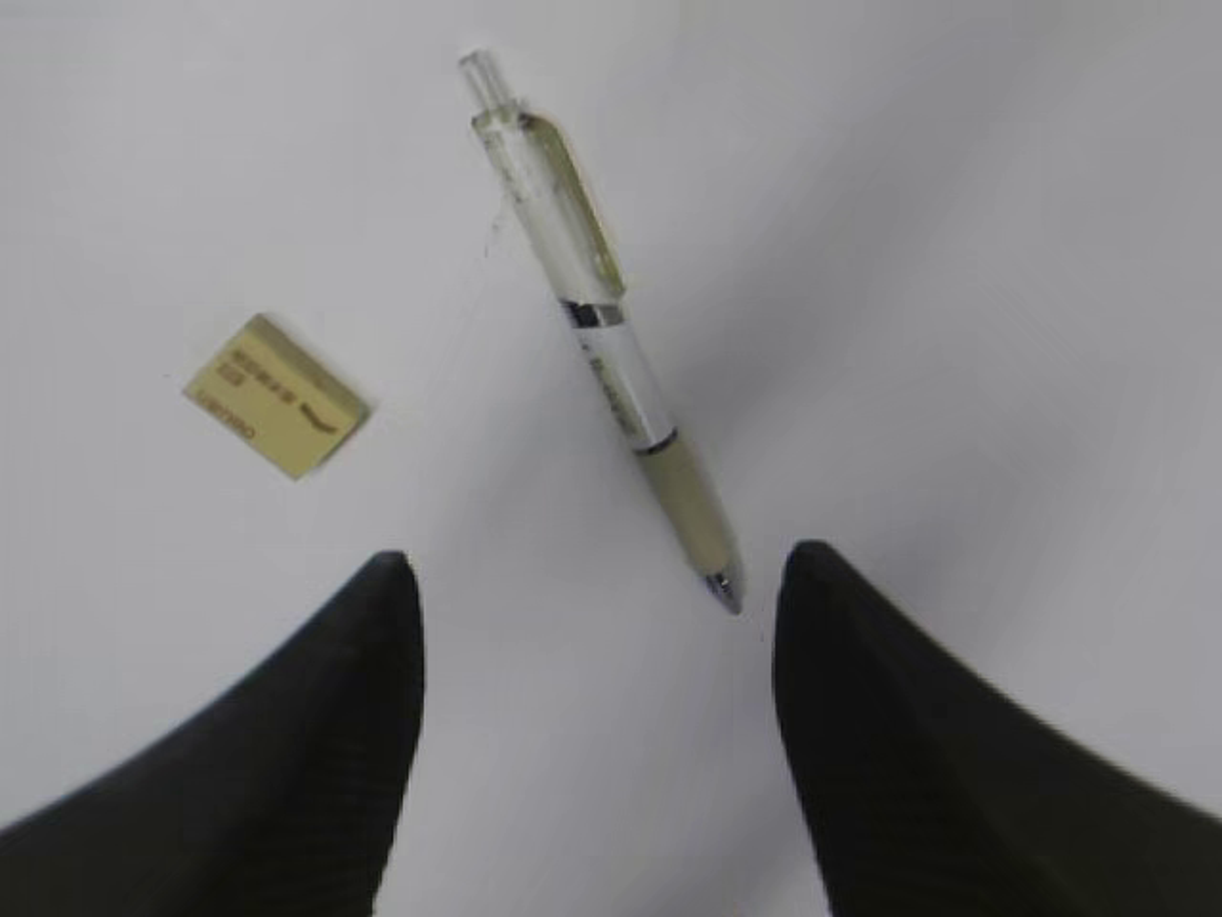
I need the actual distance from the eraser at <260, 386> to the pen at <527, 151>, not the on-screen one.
around 8 cm
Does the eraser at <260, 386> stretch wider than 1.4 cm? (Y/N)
Y
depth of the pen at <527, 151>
around 19 cm
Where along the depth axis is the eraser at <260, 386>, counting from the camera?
around 20 cm
